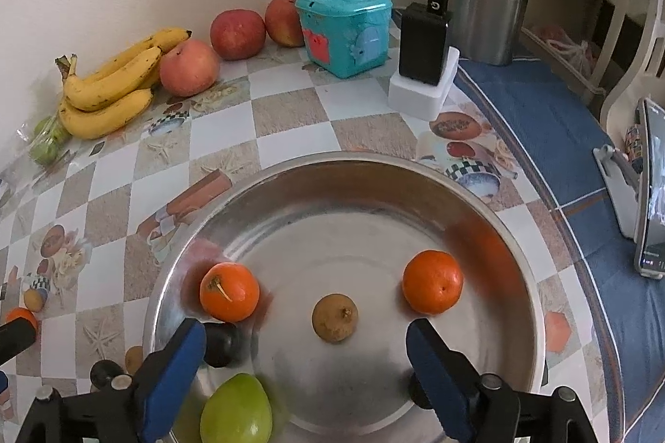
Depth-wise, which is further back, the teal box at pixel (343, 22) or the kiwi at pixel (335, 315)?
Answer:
the teal box
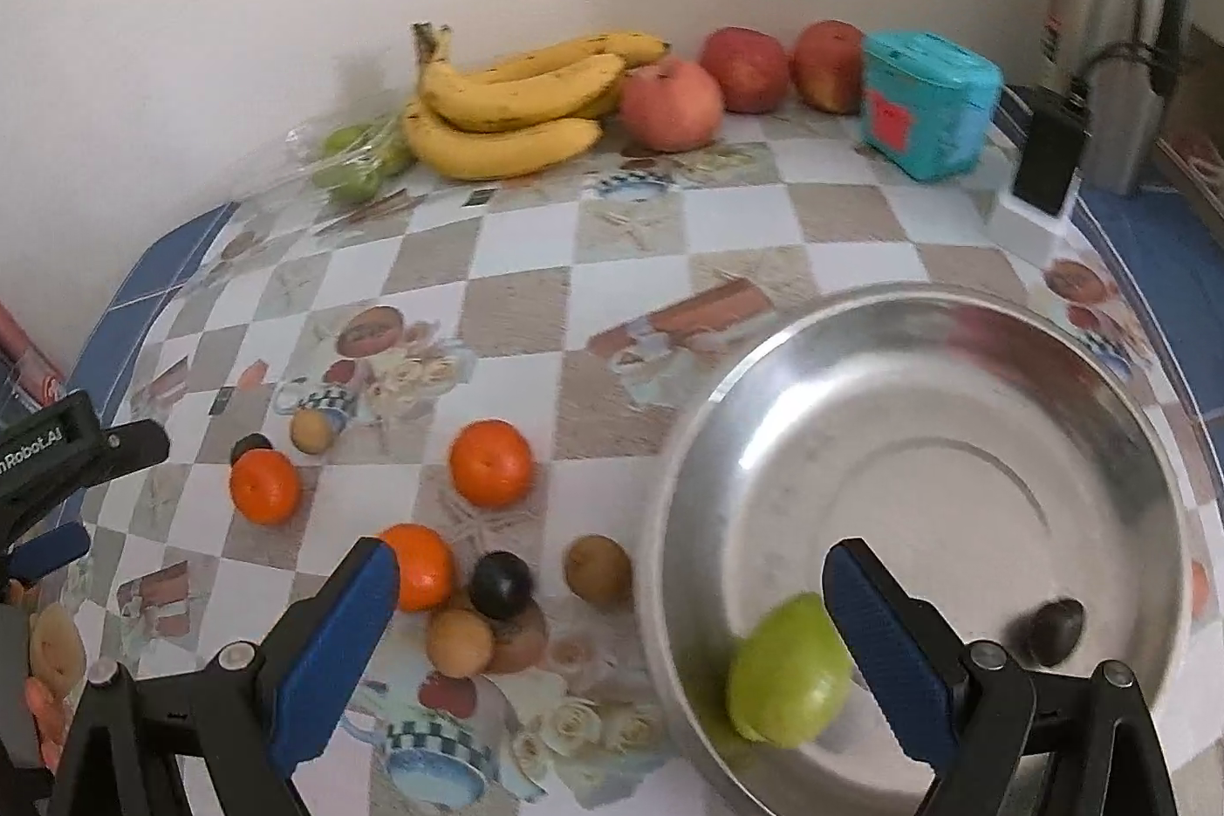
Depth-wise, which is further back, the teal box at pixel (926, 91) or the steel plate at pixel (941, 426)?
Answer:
the teal box
